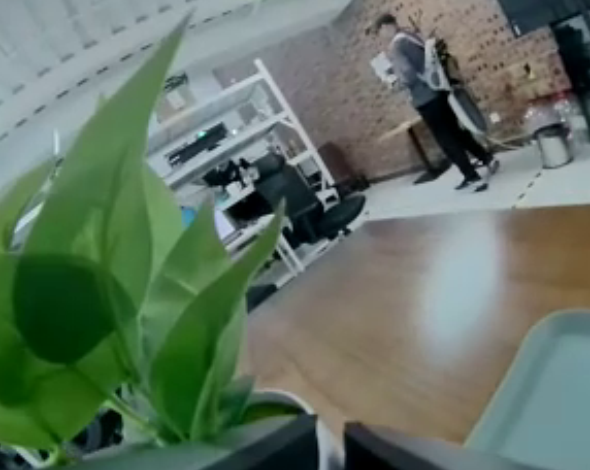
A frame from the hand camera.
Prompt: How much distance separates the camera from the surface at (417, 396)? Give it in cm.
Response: ~24.2 cm

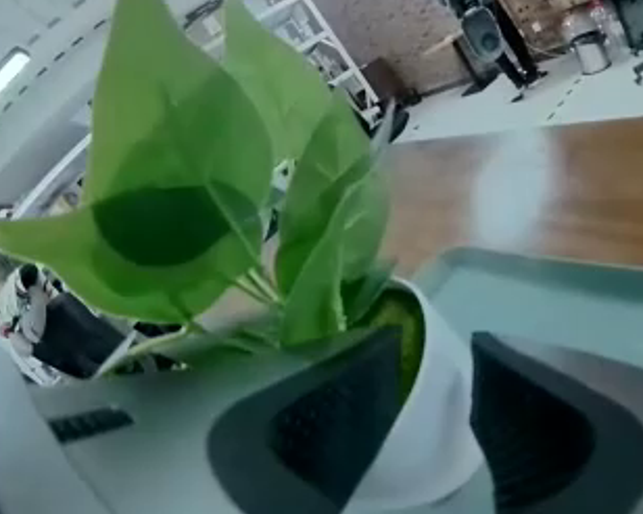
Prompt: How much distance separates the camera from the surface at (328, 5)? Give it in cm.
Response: ~480.5 cm

